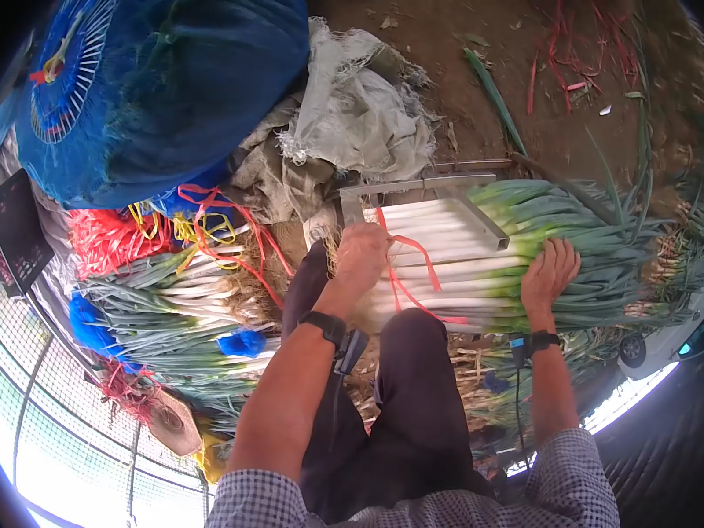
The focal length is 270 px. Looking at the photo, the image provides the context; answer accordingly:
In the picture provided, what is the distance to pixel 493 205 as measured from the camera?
1.802ft

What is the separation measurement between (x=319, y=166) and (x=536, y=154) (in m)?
0.803

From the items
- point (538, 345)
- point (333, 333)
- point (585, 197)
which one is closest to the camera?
point (333, 333)

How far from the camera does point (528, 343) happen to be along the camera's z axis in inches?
16.45

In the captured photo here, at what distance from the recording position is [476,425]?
1.932m

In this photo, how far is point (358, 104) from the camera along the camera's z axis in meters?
0.561

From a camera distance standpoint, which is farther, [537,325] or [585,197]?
[585,197]

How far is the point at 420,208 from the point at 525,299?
0.992 ft

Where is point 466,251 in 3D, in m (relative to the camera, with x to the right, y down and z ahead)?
(0.206, -0.024, 0.459)

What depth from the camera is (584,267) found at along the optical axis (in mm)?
401

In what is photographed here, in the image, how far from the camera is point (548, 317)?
0.408 metres

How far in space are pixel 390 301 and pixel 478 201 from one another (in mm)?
322

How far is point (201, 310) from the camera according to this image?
0.894 meters

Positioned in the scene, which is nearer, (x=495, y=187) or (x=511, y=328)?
(x=511, y=328)

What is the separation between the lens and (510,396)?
1.361 metres

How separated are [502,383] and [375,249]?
1.457 metres

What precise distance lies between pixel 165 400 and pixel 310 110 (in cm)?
183.9

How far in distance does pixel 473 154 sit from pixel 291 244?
2.220ft

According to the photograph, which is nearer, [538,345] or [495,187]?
[538,345]

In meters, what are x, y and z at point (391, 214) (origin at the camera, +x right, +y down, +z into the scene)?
(0.084, -0.107, 0.579)

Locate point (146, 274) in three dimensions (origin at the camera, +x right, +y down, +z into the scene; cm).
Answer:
(-76.1, 3.0, 78.9)

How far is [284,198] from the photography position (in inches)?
27.10

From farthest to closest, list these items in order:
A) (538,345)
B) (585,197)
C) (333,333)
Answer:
1. (585,197)
2. (538,345)
3. (333,333)
